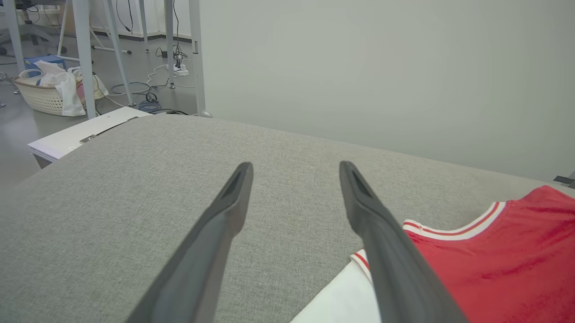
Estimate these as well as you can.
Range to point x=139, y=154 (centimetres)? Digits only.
32.0
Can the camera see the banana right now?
No.
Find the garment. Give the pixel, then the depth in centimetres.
x=493, y=260, 22.7 centimetres
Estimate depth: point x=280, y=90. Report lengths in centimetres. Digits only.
63.9
